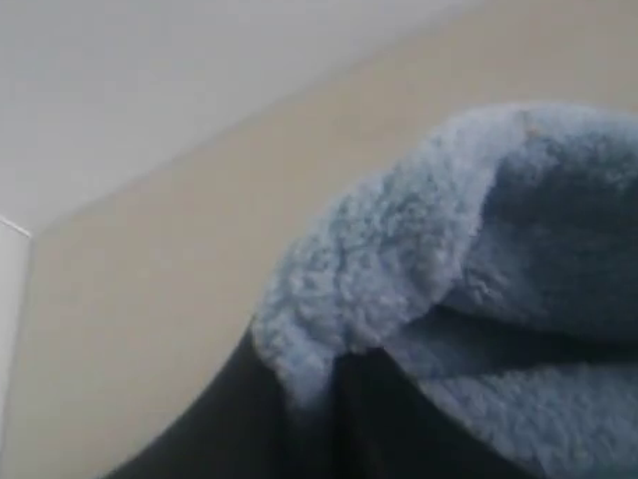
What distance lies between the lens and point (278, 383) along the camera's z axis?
90mm

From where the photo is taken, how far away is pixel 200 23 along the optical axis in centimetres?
57.8

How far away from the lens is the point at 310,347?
99 mm

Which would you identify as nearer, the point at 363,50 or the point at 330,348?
the point at 330,348

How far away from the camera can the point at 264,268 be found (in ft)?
1.865

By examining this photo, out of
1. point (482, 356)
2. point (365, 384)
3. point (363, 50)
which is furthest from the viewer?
point (363, 50)

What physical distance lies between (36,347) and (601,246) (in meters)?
0.624

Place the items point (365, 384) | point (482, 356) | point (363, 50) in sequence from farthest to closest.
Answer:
1. point (363, 50)
2. point (482, 356)
3. point (365, 384)

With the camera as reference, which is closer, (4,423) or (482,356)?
(482,356)

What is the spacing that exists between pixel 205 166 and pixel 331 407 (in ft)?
1.990

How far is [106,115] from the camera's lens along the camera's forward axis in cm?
64.6

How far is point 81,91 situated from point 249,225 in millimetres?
197

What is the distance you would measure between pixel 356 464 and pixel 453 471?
1.1 centimetres

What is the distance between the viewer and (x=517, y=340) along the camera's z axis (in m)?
0.158

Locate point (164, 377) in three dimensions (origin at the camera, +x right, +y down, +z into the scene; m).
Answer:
(-0.126, 0.112, 0.565)

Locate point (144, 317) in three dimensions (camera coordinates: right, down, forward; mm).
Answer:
(-155, 69, 612)

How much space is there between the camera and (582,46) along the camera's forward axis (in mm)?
516

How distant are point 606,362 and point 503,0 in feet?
1.619

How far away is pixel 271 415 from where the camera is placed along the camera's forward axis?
0.081m

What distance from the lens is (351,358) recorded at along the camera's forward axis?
97 millimetres

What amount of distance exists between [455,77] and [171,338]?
324 mm

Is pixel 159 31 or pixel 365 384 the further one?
pixel 159 31

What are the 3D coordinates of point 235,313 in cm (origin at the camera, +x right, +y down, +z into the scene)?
(-6.8, 6.0, 56.0)
